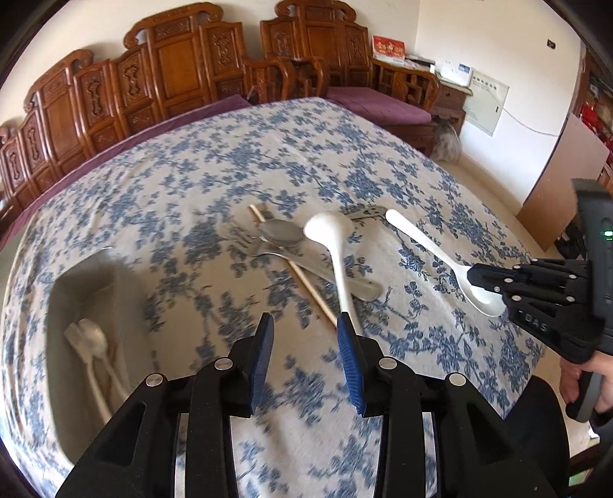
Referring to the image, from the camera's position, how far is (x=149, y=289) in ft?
0.707

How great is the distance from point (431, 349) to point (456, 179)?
0.335 meters

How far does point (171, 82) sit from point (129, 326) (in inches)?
48.09

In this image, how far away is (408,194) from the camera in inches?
12.48

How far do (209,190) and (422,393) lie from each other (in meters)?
0.340

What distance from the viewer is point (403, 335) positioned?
0.639ft

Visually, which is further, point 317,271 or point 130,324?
point 317,271

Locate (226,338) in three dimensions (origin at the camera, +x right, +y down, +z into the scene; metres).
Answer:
(-0.070, 0.068, 0.191)

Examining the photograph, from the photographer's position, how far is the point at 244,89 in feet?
3.130

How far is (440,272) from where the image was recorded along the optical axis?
237 mm

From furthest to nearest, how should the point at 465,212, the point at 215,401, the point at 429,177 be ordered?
1. the point at 429,177
2. the point at 465,212
3. the point at 215,401

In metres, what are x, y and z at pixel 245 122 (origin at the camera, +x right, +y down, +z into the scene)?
(-0.143, -0.328, 0.476)

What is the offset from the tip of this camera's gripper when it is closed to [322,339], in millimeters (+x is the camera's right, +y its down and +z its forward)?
(14, 33, 63)

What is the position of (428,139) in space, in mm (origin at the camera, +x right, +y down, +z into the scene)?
(648, -640, 1005)

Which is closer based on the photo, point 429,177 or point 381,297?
point 381,297

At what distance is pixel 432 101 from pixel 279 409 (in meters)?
1.390

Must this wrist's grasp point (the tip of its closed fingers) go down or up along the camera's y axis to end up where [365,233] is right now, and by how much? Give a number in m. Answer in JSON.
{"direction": "up", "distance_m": 0.066}

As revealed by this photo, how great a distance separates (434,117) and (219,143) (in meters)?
1.399

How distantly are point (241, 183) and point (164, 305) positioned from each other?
20.1 cm

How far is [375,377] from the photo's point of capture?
0.075 m

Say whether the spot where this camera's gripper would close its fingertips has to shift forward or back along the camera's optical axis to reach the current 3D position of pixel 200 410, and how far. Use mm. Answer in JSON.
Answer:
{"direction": "back", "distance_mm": 76}

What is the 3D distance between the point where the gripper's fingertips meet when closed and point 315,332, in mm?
73

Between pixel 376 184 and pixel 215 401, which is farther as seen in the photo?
pixel 376 184

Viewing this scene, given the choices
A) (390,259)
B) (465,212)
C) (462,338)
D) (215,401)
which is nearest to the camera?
(215,401)

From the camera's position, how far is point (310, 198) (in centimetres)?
30.1

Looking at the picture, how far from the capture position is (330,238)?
0.232m

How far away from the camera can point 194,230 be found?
10.33 inches
